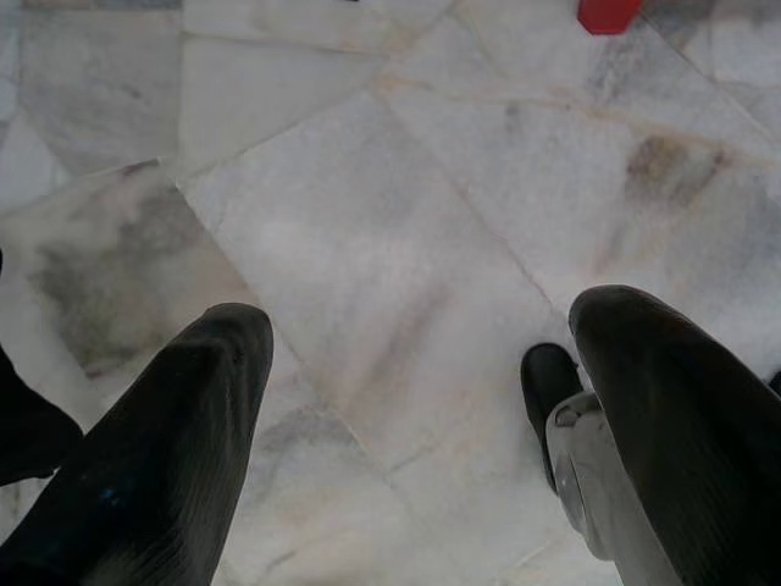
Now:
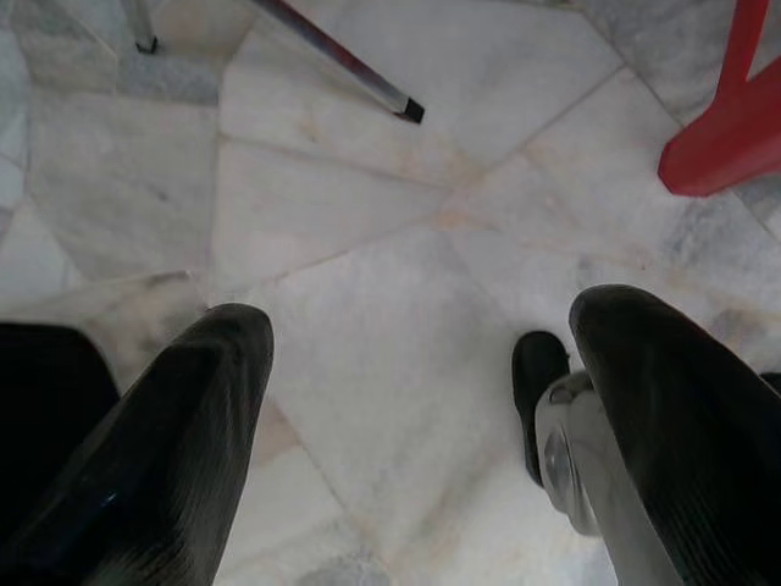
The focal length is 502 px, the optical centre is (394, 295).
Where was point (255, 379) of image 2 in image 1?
on the gripper
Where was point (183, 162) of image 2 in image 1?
[152, 62]
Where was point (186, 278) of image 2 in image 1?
[157, 165]
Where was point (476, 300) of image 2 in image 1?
[415, 154]
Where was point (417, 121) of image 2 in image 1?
[356, 1]
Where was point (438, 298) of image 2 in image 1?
[380, 156]
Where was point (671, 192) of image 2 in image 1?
[591, 32]
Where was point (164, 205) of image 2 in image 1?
[136, 102]
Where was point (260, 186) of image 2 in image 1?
[219, 74]
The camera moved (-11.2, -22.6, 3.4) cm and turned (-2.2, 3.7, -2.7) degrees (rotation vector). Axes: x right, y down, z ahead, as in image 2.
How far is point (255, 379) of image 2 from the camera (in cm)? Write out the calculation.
Same point in image 1: it moves with the camera, so can't triangulate
Depth by eye ~ 8.8 cm
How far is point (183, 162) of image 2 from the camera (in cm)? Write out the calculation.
Same point in image 1: (152, 62)
Lens distortion: small
With the camera's turn undone = (152, 62) rotated by (2.2, -3.7, 2.7) degrees = (118, 17)
Shift in y = 17 - 162 = -145 px
Pixels from centre = 17 - 295 = -278 px
Depth = (focal length * move down - pixels from centre * move ahead) / shift = (502 * (-22.6) - (-278) * 3.4) / (-145) = (-11345.2 - (-945.2)) / (-145) = -10400 / (-145) = 71.7 cm
